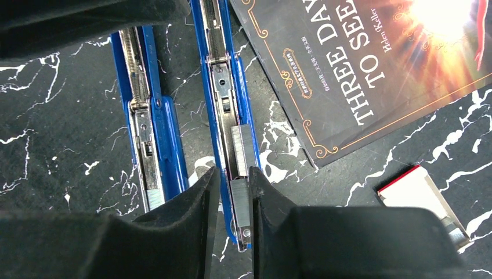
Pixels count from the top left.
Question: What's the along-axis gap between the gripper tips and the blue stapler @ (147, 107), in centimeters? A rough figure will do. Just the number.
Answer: 5

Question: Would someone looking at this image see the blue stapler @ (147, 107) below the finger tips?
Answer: no

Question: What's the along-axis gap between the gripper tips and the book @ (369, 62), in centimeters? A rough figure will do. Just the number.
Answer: 8

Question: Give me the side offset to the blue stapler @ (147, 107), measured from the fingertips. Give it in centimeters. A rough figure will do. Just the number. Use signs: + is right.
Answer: -6

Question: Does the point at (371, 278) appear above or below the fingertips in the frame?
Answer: below

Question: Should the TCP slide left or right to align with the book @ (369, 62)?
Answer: right

